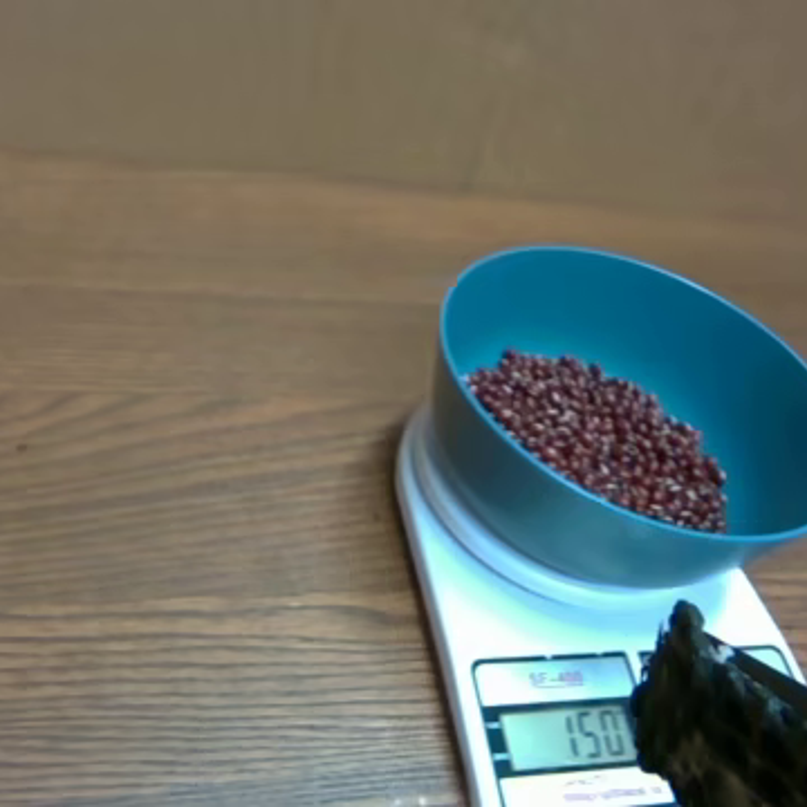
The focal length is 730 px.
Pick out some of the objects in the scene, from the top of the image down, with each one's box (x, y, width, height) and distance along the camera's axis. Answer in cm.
1. red bean: [464, 350, 262, 181]; 34.0 cm
2. white digital kitchen scale: [395, 408, 408, 399]; 28.1 cm

